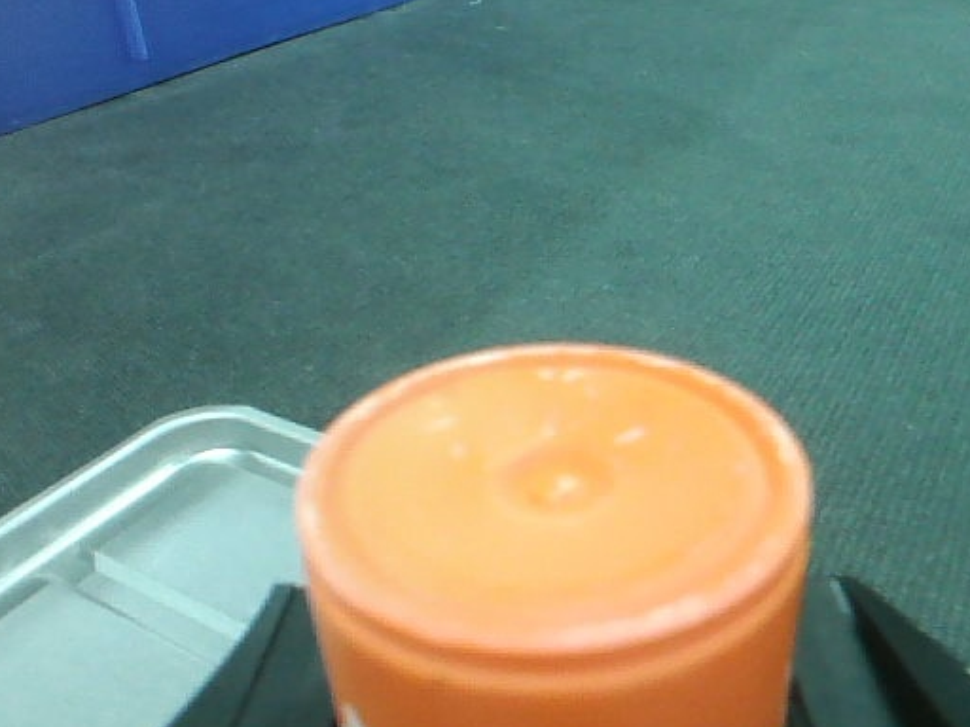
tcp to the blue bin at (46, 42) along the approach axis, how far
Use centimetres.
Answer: About 34.6 centimeters
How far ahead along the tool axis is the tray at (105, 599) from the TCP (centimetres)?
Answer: About 5.1 centimeters
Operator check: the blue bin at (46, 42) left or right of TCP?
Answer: Left
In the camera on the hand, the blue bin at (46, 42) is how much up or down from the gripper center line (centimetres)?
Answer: 6.4 centimeters up
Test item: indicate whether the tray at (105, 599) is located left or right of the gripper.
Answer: Left
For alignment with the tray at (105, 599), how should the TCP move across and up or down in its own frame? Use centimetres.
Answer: 8.3 centimeters left, 2.9 centimeters down
